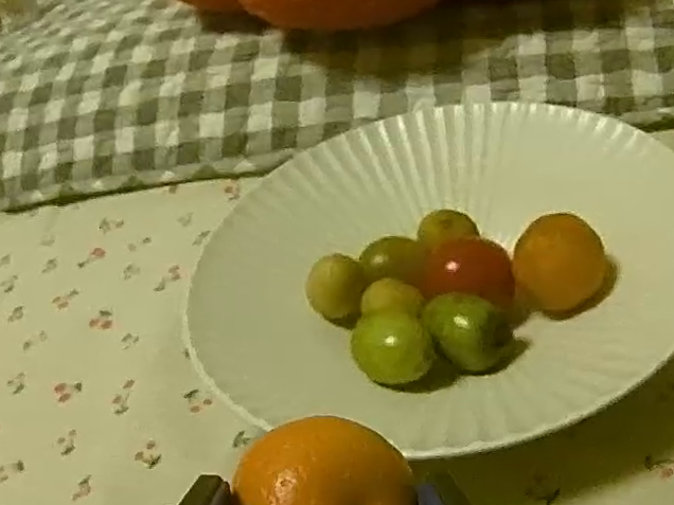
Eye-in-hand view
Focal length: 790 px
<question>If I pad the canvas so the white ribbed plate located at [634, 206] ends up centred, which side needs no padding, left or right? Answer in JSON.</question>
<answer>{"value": "left"}</answer>
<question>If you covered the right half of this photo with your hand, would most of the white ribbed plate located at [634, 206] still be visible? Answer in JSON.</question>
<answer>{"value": "no"}</answer>
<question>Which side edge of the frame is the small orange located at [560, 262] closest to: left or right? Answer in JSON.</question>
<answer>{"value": "right"}</answer>
